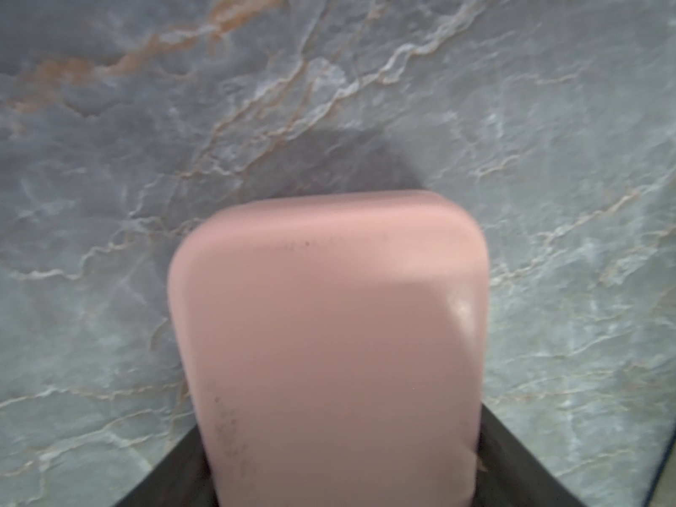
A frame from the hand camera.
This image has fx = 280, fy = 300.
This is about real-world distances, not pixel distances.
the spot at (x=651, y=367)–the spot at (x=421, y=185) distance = 118 mm
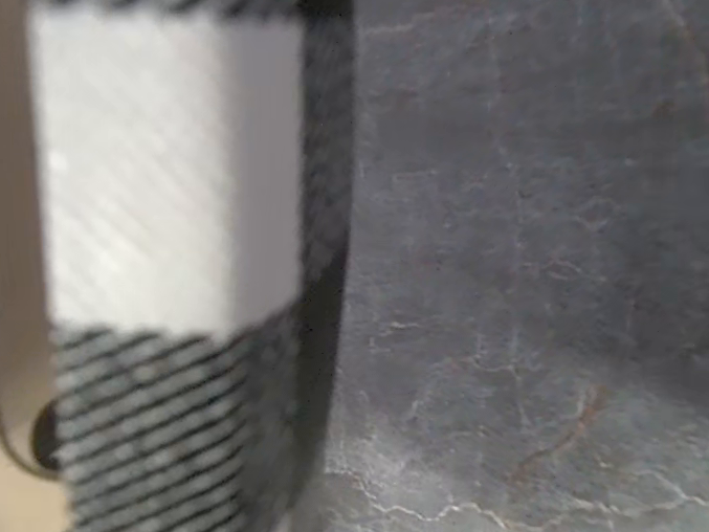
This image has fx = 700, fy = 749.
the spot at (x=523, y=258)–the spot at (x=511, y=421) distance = 34 mm
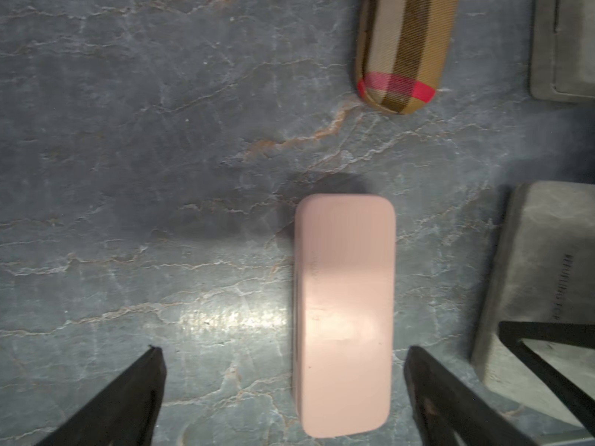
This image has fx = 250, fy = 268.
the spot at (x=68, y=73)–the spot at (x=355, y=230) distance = 212 mm
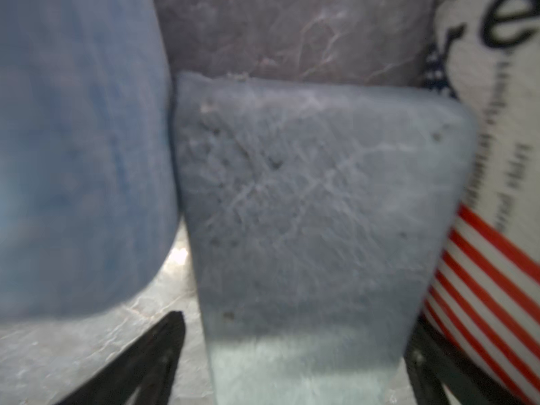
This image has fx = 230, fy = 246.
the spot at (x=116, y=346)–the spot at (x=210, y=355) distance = 77 mm
